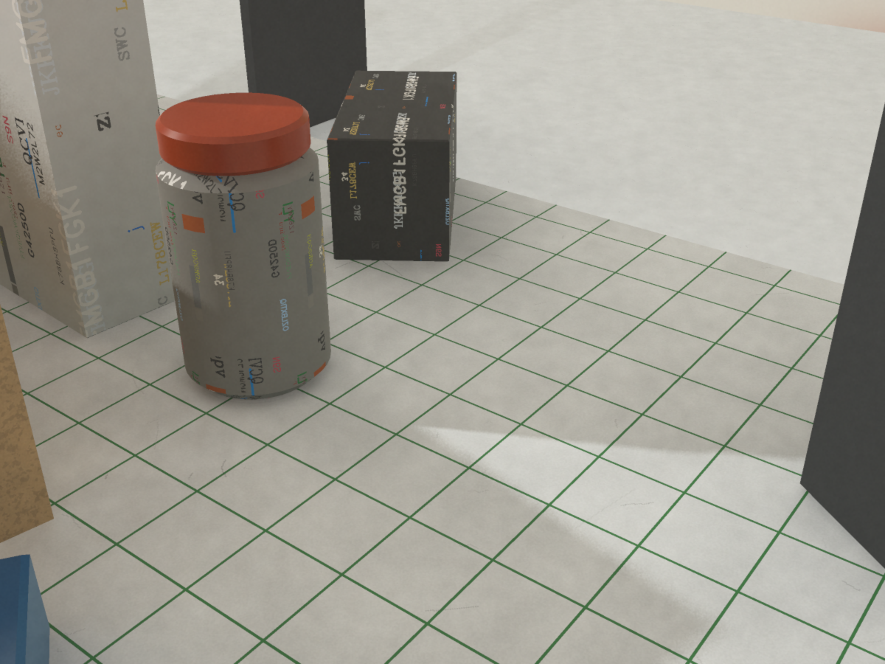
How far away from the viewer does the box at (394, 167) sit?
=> 51.2 centimetres.
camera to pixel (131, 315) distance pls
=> 48.3 centimetres.
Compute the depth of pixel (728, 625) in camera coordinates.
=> 31.6 centimetres.
